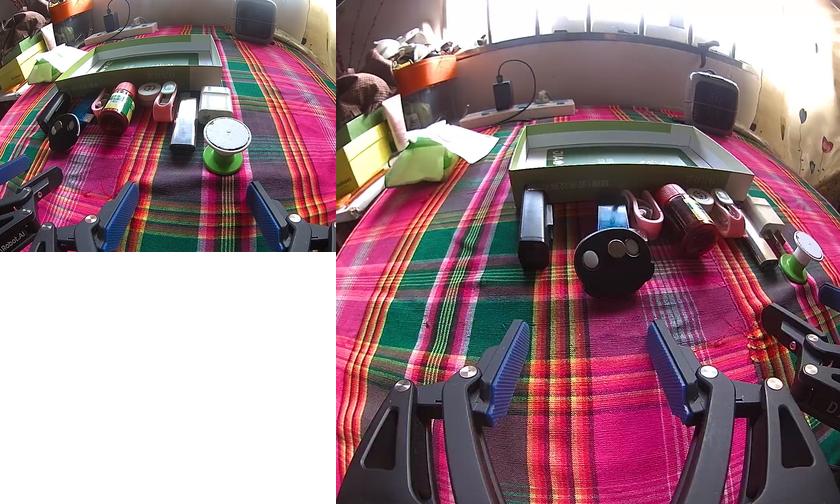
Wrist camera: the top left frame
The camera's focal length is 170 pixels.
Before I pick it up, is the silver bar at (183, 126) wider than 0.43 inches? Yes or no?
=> Yes
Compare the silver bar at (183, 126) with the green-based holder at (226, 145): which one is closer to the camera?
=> The green-based holder
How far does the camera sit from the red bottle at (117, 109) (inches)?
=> About 5.6 inches
